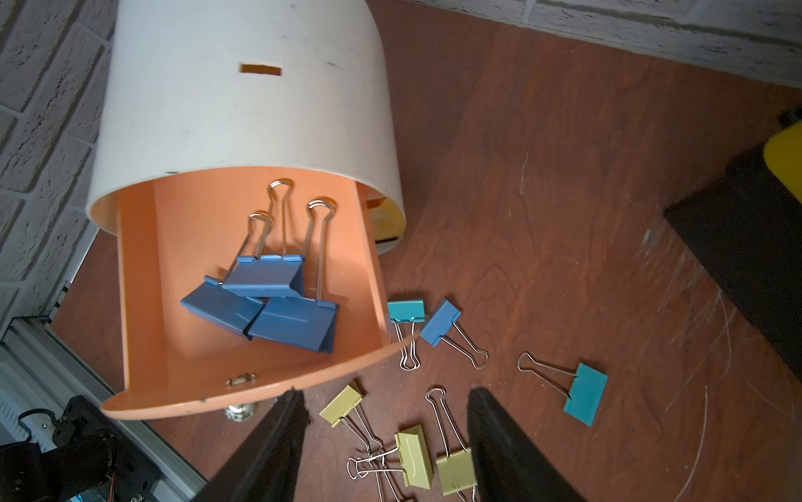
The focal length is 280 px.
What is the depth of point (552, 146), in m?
0.35
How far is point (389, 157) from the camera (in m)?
0.21
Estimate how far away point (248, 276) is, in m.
0.19
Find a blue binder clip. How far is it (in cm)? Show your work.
Location: (447, 314)
Edge pixels: (430, 316), (488, 358)
Size in the image = √((488 - 430)² + (358 - 316)²) = 72 px
True size ≈ 8.1 cm
Depth = focal length · true size / size in the image = 280 · 8.1 / 72 = 31.5 cm
